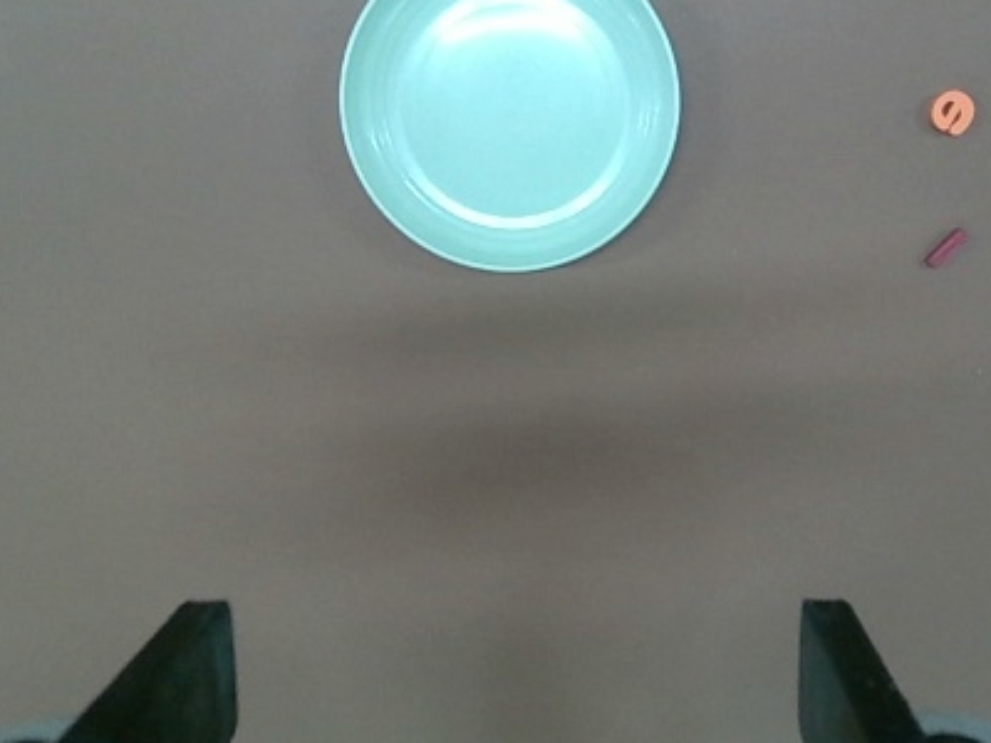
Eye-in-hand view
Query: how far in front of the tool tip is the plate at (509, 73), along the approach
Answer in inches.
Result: For the fingertips to be even with the plate at (509, 73), the arm must advance 16.5 inches.
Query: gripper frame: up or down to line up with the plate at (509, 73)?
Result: To aim directly at the plate at (509, 73), the end effector must shift, in its own frame, up.
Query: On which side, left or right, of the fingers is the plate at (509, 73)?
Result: In the photo, the plate at (509, 73) is found to the left of the gripper.
